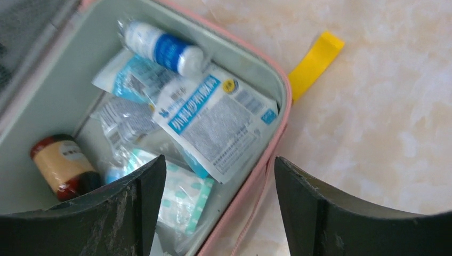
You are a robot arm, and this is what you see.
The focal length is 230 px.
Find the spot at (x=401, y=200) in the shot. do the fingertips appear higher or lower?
The fingertips are higher in the shot.
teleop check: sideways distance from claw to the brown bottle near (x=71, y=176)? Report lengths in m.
My estimate is 0.158 metres left.
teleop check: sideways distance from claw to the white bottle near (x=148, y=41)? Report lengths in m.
My estimate is 0.072 metres left.
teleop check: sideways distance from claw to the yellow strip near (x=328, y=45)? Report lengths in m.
My estimate is 0.107 metres right.
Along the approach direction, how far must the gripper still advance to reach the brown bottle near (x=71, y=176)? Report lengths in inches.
Roughly 1.4 inches ahead of the tips.
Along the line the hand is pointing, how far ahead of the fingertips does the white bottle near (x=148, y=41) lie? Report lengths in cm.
Estimated 13.0 centimetres.
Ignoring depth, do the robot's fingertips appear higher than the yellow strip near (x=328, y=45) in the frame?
No.
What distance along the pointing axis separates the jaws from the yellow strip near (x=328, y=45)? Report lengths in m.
Close to 0.131 metres.
